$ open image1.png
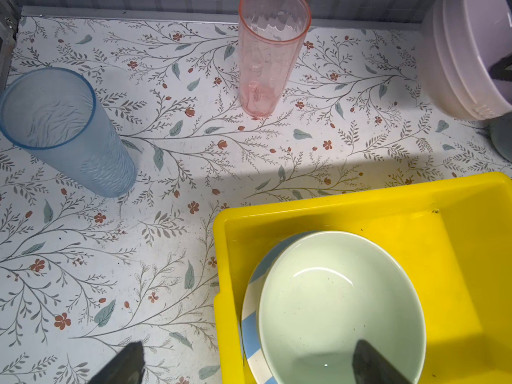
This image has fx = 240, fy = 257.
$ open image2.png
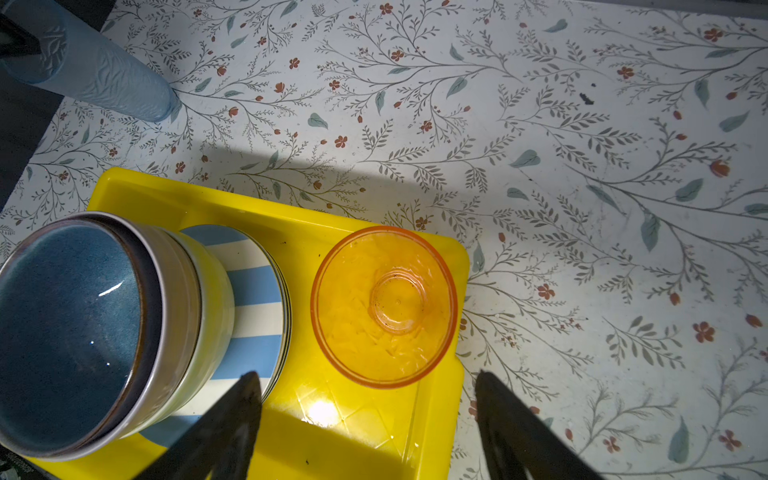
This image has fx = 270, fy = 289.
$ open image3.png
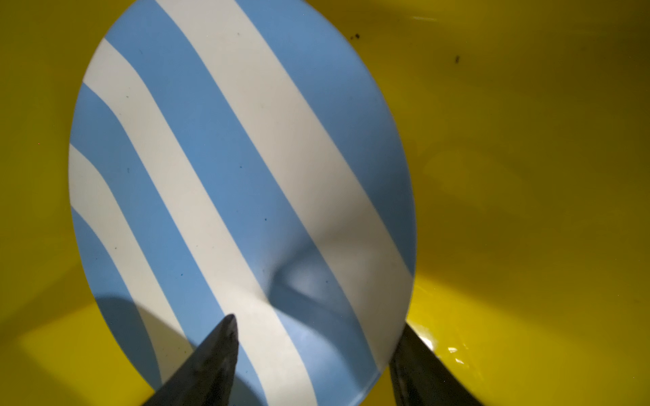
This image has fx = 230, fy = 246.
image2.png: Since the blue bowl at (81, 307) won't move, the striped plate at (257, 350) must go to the left in the image to meet it.
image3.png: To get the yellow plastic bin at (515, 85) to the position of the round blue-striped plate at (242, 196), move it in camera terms 4.5 in left, 1.7 in down and 0.3 in forward.
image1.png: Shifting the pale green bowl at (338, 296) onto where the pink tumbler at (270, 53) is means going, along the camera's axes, 3.0 in left, 10.2 in up and 0.1 in forward.
